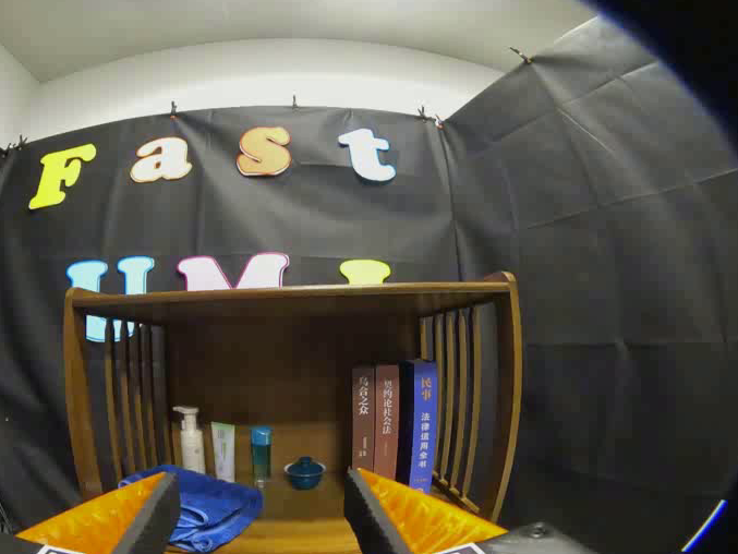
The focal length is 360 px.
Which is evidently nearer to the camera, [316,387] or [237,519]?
[237,519]

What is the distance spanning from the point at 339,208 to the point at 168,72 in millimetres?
1227

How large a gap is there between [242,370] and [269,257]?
0.531 meters

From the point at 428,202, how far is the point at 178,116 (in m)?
1.071

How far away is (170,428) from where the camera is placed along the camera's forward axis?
570mm

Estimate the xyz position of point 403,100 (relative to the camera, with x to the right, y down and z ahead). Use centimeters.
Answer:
(23.6, -97.3, 153.2)

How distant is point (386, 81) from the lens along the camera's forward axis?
1.549 m

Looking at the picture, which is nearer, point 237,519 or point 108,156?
point 237,519

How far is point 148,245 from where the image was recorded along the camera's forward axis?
1.000 meters

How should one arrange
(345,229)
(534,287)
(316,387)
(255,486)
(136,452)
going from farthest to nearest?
(345,229) > (534,287) > (316,387) > (255,486) > (136,452)

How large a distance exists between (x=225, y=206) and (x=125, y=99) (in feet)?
3.028

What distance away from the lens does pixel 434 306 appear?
571 millimetres

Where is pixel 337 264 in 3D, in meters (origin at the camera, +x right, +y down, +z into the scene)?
(-0.101, -0.047, 1.166)

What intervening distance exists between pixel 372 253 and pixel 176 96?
1.189 metres

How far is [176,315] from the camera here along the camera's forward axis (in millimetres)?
489

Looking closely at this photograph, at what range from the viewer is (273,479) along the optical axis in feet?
1.838

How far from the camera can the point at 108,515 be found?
6.4 cm

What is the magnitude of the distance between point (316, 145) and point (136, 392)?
3.905ft

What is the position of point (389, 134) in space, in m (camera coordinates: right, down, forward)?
(0.129, -0.699, 1.433)

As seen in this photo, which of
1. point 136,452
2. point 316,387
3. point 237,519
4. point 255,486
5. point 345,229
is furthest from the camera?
point 345,229

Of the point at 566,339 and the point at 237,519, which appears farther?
the point at 566,339

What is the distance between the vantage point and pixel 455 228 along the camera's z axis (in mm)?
1349

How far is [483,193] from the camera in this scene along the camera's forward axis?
1278mm
